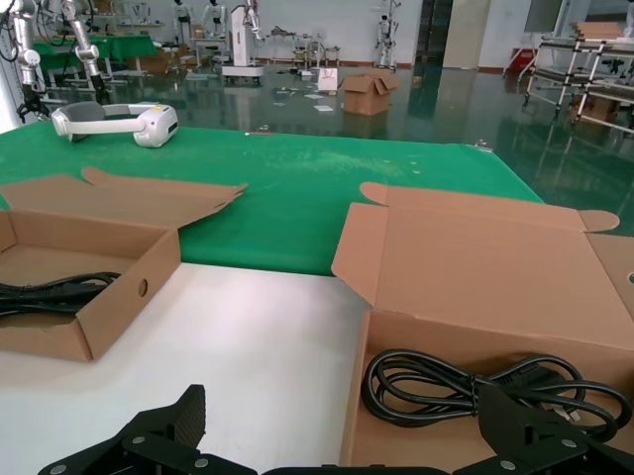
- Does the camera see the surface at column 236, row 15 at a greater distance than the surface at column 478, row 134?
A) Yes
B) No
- A
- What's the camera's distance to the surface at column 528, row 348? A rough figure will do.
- 1 foot.
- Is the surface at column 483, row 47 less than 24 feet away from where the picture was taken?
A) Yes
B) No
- A
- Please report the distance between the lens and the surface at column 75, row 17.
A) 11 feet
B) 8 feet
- B
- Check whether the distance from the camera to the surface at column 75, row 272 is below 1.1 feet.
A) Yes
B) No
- B
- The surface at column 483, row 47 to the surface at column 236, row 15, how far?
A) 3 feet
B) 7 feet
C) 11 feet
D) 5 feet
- C
